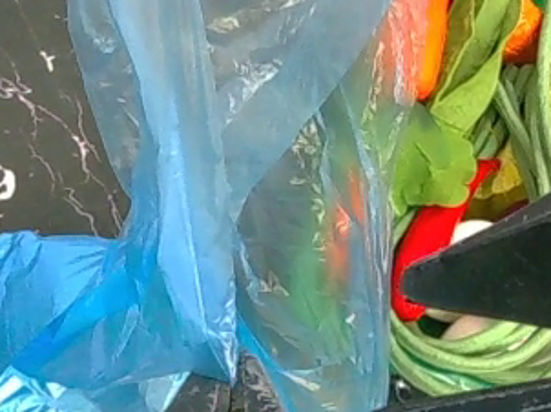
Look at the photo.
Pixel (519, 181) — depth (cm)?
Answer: 54.0
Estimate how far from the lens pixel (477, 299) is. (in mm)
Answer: 218
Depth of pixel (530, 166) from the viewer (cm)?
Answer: 52.6
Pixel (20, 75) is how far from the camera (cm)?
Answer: 48.5
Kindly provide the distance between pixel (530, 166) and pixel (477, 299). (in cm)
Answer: 33.5
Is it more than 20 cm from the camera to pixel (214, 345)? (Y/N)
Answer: N
